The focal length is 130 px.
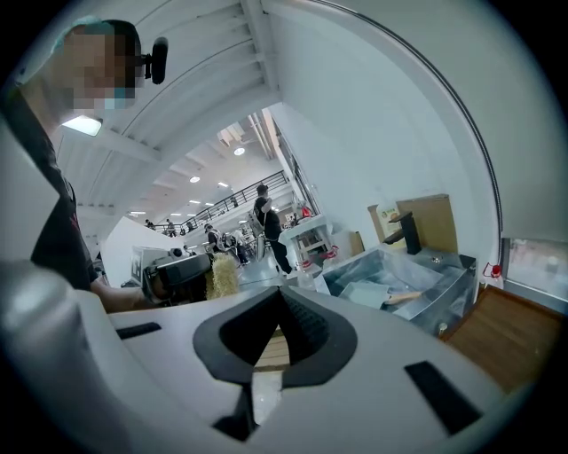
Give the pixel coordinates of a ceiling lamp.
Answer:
(83,124)

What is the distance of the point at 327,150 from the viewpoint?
45.17 inches

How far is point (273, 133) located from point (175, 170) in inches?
172.34

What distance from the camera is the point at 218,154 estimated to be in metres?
5.08

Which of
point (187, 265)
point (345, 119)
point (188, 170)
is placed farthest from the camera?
point (188, 170)

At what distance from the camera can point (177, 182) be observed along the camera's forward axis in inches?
198.56

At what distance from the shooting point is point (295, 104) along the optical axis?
1233 millimetres

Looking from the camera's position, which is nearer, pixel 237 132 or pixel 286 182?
pixel 237 132

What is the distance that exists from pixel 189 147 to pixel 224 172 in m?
4.53

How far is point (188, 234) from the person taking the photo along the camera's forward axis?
5884mm

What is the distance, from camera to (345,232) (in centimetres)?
143.0

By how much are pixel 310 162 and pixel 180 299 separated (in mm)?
2126

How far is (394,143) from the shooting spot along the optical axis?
0.43 meters

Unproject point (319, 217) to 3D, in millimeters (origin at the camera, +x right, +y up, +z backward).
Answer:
(443, 66, -1583)

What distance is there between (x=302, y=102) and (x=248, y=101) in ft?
2.77

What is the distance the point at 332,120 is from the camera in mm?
813

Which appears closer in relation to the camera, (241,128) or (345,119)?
(345,119)

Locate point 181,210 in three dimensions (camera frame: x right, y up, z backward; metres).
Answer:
(-5.150, 0.641, -5.892)
